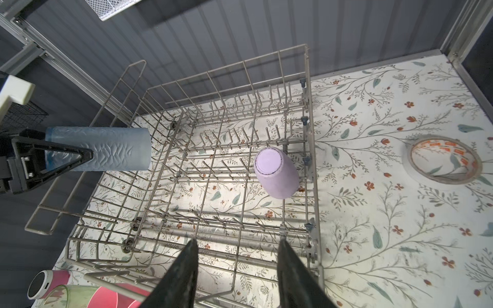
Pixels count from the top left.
Starting at the gripper's fingertips, how far do you go along each camera axis (x right, y down, z forward) to get to the lavender cup? Answer in cm as x, y, z.
Answer: [6.2, -1.7, 17.8]
Output the position of the tape roll minus the position of the fingertips, along camera axes x right, y down, z forward, in cm.
Answer: [37.9, -2.6, 22.3]
